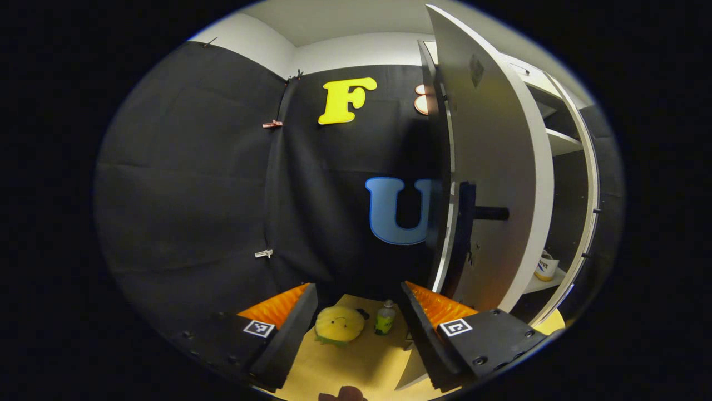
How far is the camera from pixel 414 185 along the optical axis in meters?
0.666

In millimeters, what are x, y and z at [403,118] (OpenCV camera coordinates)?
(198, -392, 651)

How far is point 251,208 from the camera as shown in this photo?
0.688m

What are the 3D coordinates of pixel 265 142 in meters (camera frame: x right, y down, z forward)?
(-0.448, -0.329, 0.751)

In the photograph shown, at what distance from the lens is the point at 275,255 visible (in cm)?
78.4

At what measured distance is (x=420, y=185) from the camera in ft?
2.156

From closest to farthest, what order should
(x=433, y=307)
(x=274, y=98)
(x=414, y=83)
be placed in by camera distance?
(x=433, y=307) < (x=414, y=83) < (x=274, y=98)

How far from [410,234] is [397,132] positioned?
47.7cm

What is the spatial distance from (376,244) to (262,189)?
59.4 cm

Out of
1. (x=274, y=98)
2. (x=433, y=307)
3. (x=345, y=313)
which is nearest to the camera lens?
(x=433, y=307)

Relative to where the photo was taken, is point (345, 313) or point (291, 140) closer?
point (345, 313)

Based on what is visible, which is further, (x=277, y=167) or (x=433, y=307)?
(x=277, y=167)

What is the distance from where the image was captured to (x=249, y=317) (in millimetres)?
74

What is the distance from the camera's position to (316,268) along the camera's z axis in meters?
0.815

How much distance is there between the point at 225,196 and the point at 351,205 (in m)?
0.528

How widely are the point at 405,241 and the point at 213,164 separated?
842 millimetres

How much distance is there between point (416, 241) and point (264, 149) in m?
0.848

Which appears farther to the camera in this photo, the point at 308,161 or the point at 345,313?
the point at 308,161

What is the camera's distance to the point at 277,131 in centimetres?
80.3

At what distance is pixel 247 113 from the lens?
2.004ft

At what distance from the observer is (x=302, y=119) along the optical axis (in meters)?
0.800

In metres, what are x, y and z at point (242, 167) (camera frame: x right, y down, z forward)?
(-0.485, -0.165, 0.639)

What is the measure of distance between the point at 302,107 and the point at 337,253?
0.859 meters
